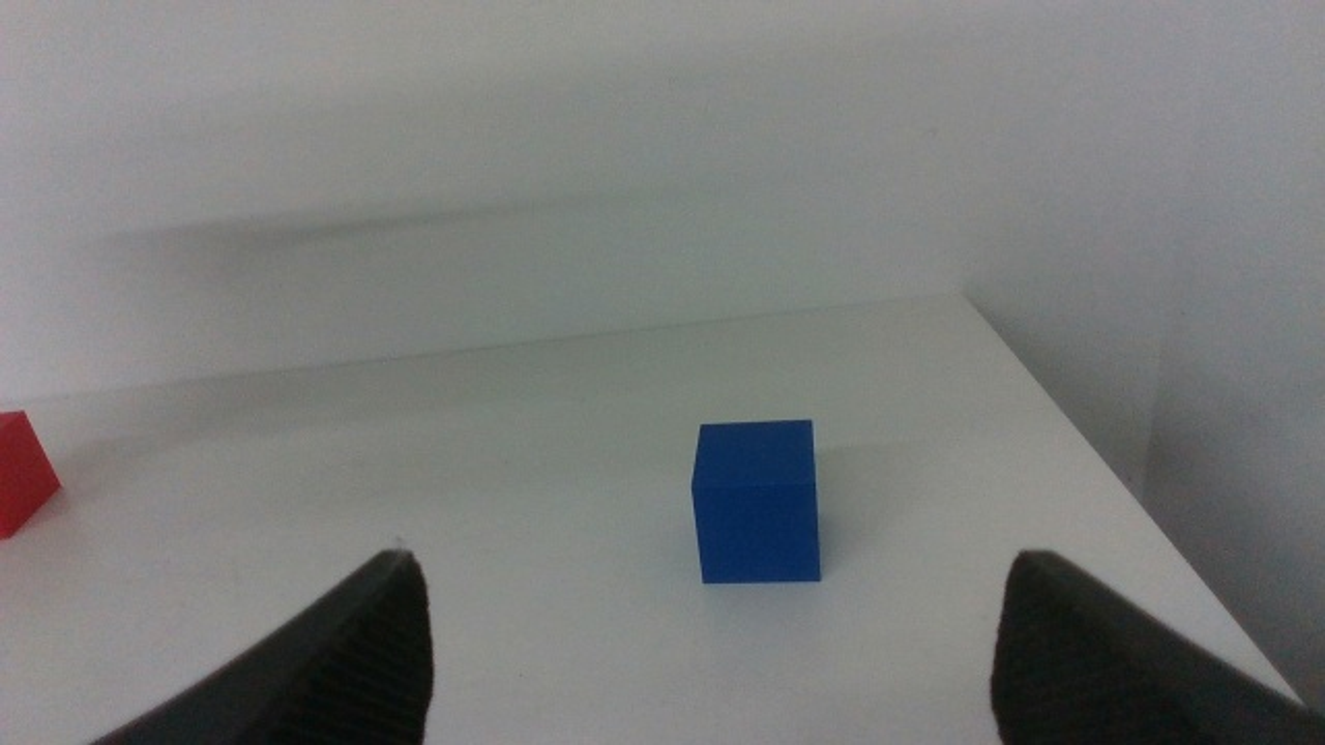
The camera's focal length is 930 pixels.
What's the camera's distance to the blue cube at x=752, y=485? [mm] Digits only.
367
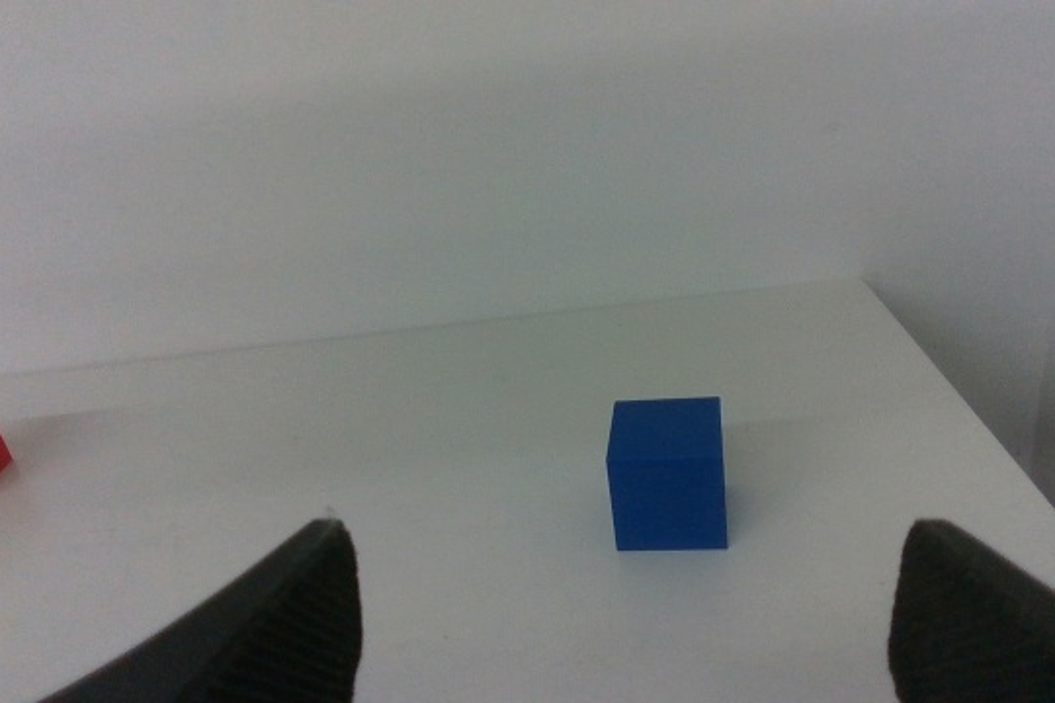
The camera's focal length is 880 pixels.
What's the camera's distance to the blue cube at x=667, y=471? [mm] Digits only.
369
